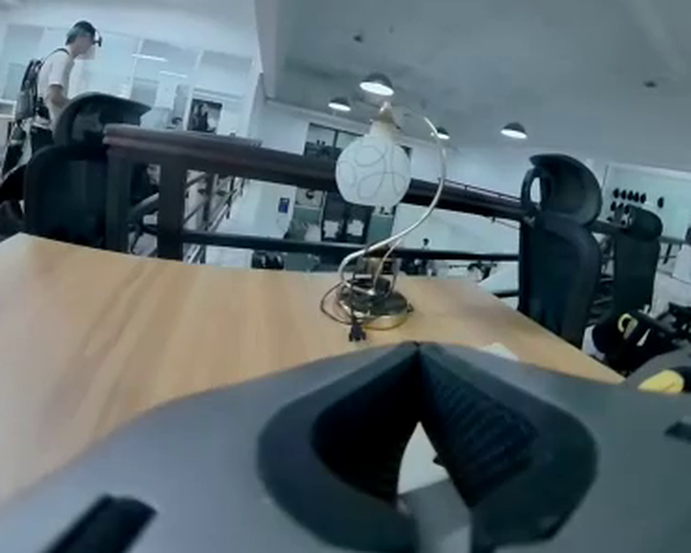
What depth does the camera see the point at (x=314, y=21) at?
3.19 metres
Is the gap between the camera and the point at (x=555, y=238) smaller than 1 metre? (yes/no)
yes
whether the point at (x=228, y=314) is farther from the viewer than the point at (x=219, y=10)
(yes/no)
no
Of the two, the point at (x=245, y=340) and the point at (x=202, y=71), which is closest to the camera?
the point at (x=245, y=340)
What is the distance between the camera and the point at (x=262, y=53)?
2.84 metres
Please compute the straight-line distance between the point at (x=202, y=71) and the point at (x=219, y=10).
0.98 metres
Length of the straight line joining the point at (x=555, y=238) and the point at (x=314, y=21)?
4.65 metres
